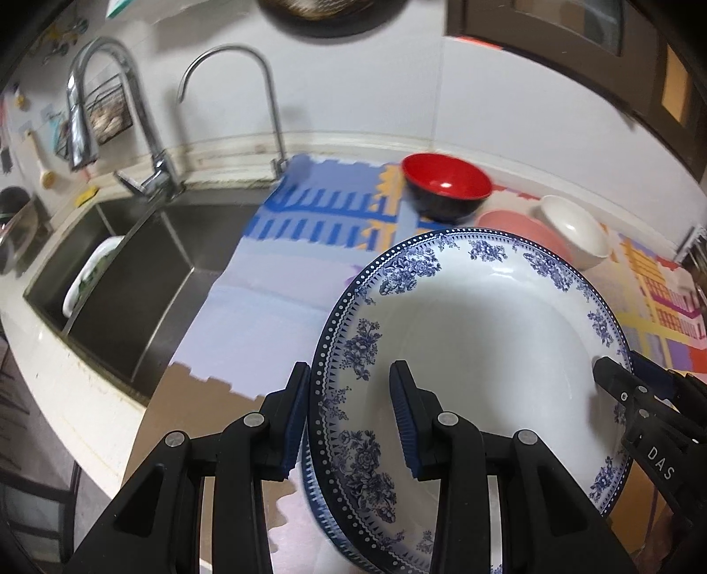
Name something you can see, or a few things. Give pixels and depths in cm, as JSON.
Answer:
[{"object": "red bowl", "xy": [446, 183], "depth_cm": 33.5}, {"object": "steel sink", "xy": [132, 282], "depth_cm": 39.6}]

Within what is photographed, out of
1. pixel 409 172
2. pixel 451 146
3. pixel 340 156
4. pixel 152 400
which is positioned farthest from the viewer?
pixel 340 156

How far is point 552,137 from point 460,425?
1.527ft

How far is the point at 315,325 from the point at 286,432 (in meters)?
0.169

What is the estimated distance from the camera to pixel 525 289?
0.500 ft

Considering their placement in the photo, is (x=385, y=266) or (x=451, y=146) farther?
(x=451, y=146)

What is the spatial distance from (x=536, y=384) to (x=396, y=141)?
400 millimetres

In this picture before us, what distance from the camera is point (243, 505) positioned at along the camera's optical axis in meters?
0.045

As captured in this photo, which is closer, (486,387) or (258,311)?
(486,387)

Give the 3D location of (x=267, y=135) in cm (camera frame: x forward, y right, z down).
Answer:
(40.6, -14.8, -29.5)

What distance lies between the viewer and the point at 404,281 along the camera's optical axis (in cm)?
14.4

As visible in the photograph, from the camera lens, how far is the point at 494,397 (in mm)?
125

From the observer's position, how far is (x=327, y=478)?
0.289 ft

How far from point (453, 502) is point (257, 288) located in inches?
10.30

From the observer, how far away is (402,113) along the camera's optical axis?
33.9cm

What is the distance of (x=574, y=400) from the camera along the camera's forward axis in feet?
0.372

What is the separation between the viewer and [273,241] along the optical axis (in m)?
0.314

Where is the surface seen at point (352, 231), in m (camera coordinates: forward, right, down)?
(0.318, 0.002, -0.083)
